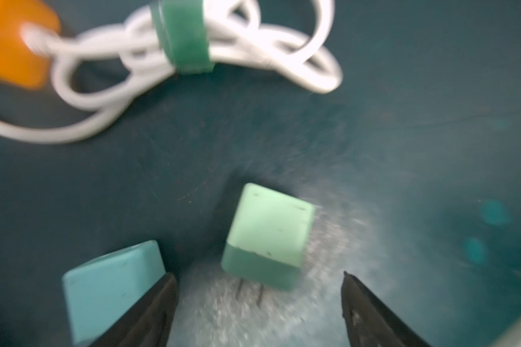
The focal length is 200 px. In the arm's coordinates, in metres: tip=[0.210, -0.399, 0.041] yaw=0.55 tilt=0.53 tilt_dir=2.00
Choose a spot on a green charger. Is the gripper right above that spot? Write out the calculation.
Green charger: at (269, 236)
Going straight down, the gripper lands at: (257, 282)
Gap right in the image ≈ 0.006 m
Gap up in the image ≈ 0.021 m
Image right, in the arm's axes = (cos(yaw), sin(yaw)) = (cos(0.55), sin(0.55)) = (0.853, 0.523)
Image up, in the arm's axes = (-sin(yaw), cos(yaw)) = (-0.523, 0.853)
Move = gap right × image right + gap up × image up = 0.006 × (0.853, 0.523) + 0.021 × (-0.523, 0.853) = (-0.006, 0.021) m
Target = tip + move = (0.210, -0.399) + (-0.006, 0.021) = (0.204, -0.378) m
Distance to move = √((-0.006)² + 0.021²) = 0.022 m
Lined up (within 0.02 m)? 0.022 ≥ 0.02, so no
